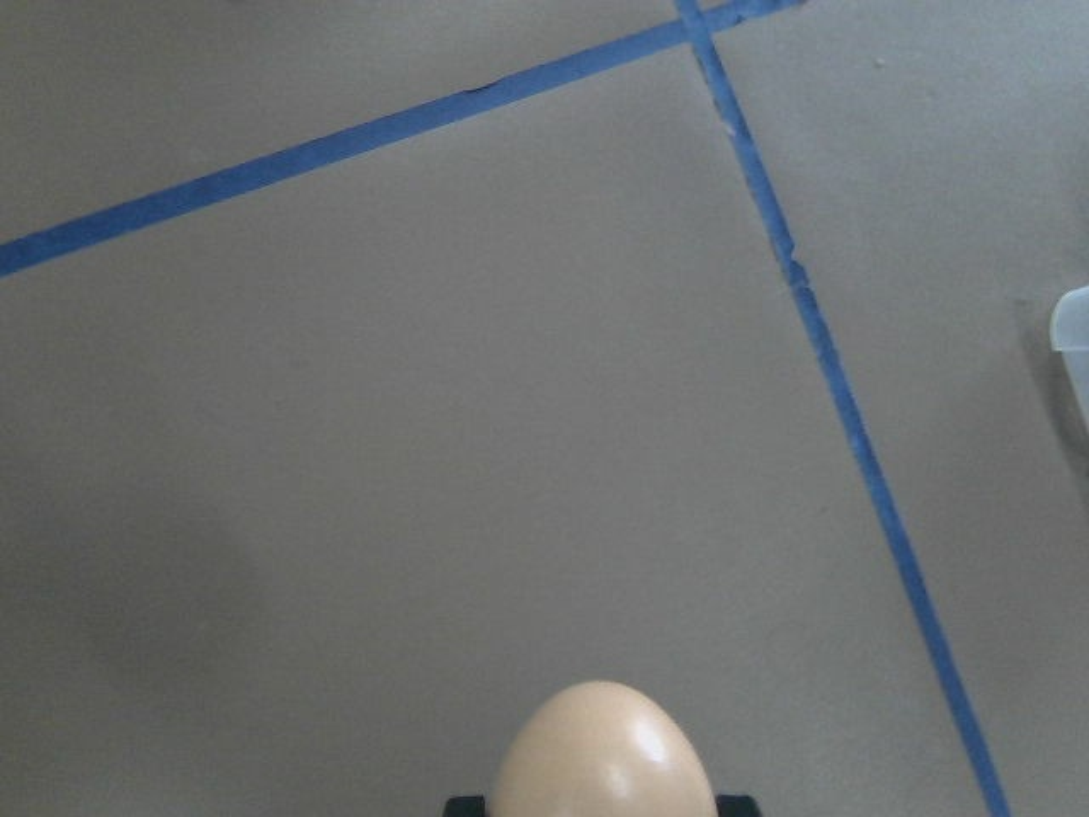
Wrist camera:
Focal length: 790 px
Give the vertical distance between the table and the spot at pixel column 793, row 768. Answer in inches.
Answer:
about 0.0 inches
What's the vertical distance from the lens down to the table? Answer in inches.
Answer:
about 11.6 inches
